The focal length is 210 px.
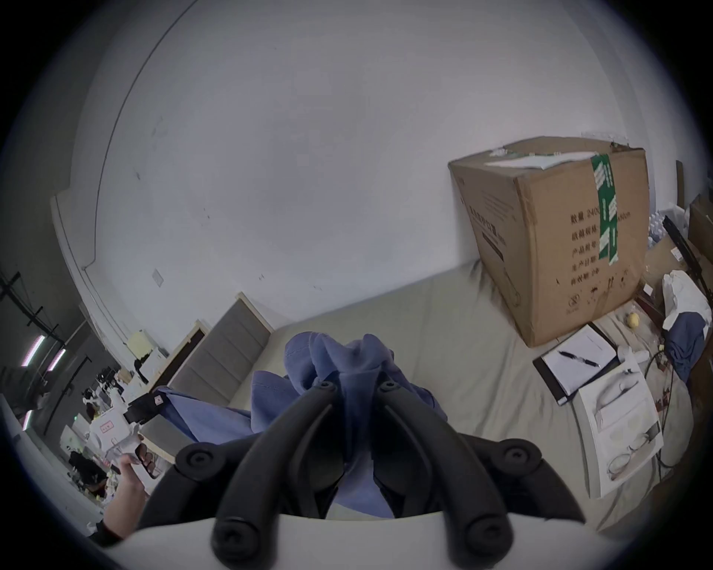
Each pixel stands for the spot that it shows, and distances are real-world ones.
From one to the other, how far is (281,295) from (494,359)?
4.102ft

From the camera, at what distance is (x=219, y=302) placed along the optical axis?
1.549 m

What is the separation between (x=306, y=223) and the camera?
1059 mm

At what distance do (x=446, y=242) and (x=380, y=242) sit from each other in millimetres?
333

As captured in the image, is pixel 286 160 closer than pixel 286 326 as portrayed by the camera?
Yes

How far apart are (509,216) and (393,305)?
0.715m

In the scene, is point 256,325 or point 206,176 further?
point 256,325

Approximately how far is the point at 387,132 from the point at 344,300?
94.0 cm

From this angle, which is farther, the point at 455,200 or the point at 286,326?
the point at 286,326

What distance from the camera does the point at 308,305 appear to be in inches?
53.72

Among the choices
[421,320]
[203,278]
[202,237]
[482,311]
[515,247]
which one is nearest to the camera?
[515,247]

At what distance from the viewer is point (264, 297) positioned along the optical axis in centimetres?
140.4

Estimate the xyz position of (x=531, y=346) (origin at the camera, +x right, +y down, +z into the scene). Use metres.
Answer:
(0.530, 0.183, 0.478)

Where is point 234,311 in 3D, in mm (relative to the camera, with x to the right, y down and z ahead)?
(-838, 180, 1302)

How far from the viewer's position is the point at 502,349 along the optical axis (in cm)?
53.8

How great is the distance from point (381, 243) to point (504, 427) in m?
0.923

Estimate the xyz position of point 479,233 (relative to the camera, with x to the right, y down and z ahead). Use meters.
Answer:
(0.528, -0.223, 0.786)

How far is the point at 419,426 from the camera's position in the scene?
0.200 ft

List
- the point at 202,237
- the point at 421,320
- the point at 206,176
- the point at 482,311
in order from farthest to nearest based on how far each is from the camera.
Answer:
1. the point at 202,237
2. the point at 206,176
3. the point at 421,320
4. the point at 482,311

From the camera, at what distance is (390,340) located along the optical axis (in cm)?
84.7

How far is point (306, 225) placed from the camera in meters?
1.066

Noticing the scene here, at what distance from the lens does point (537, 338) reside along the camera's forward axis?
457mm

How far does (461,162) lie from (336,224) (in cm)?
64.7
